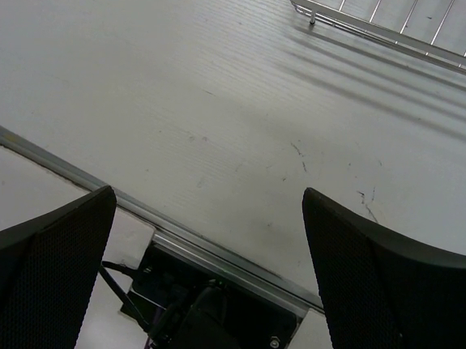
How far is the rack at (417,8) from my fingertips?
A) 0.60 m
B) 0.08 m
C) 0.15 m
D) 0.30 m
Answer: D
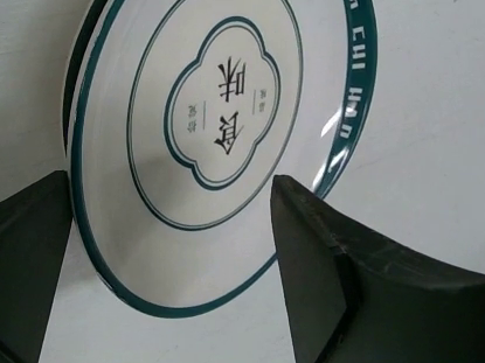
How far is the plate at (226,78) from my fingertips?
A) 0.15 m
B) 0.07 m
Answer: B
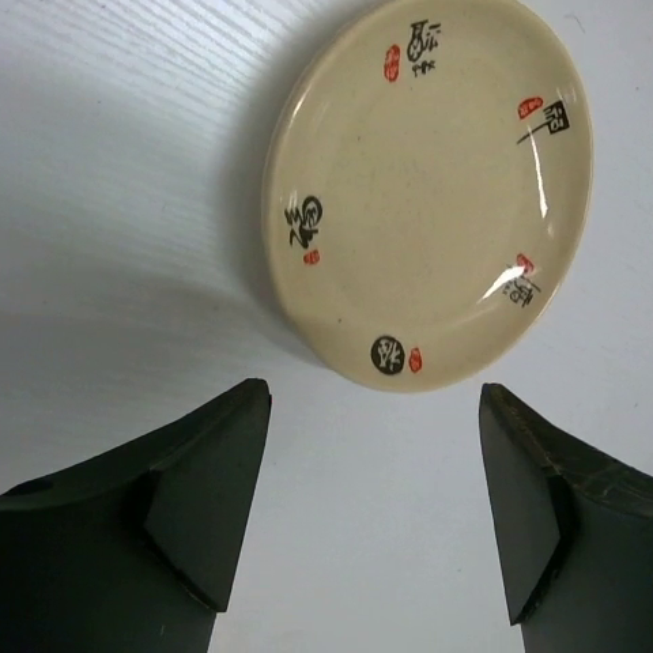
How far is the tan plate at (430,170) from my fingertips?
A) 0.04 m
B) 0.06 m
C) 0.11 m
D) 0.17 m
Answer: C
